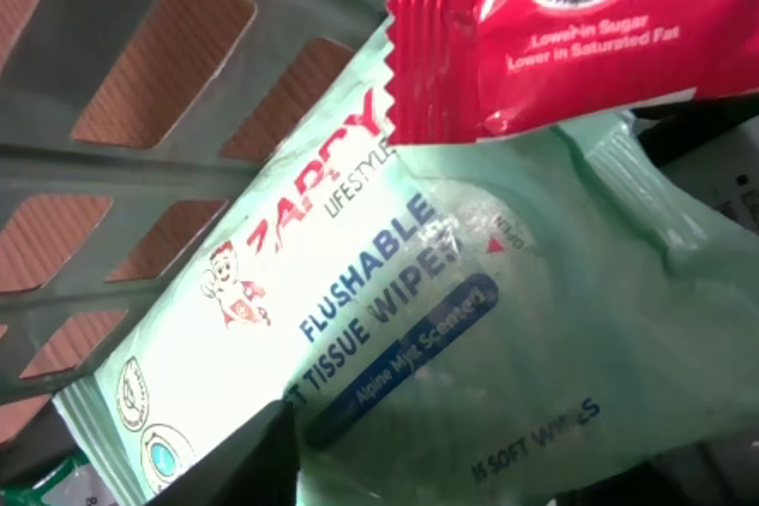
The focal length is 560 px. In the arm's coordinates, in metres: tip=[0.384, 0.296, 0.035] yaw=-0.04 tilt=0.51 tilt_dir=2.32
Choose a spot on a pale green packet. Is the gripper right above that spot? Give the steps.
Pale green packet: pixel (513, 321)
Where the gripper would land: (416, 434)
Error right in the image ≈ 0.020 m
Error up in the image ≈ 0.027 m
Image right, in the arm's axes = (cos(yaw), sin(yaw)) = (cos(-0.04), sin(-0.04)) = (0.999, -0.040)
Image up, in the arm's axes = (-sin(yaw), cos(yaw)) = (0.040, 0.999)
Move = error right · image right + error up · image up = 0.020 · (0.999, -0.040) + 0.027 · (0.040, 0.999) = (0.021, 0.026) m
New position = tip + move = (0.384, 0.296) + (0.021, 0.026) = (0.405, 0.322) m
Distance to move = √(0.021² + 0.026²) = 0.033 m
Lined up (within 0.02 m)? 0.033 ≥ 0.02, so no
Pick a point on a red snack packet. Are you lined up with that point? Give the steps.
Red snack packet: pixel (562, 23)
Where the gripper would land: (416, 434)
Error right in the image ≈ 0.026 m
Error up in the image ≈ 0.059 m
Image right, in the arm's axes = (cos(yaw), sin(yaw)) = (cos(-0.04), sin(-0.04)) = (0.999, -0.040)
Image up, in the arm's axes = (-sin(yaw), cos(yaw)) = (0.040, 0.999)
Move = error right · image right + error up · image up = 0.026 · (0.999, -0.040) + 0.059 · (0.040, 0.999) = (0.028, 0.058) m
New position = tip + move = (0.384, 0.296) + (0.028, 0.058) = (0.412, 0.354) m
Distance to move = √(0.028² + 0.058²) = 0.064 m
Lined up (within 0.02 m)? 0.064 ≥ 0.02, so no
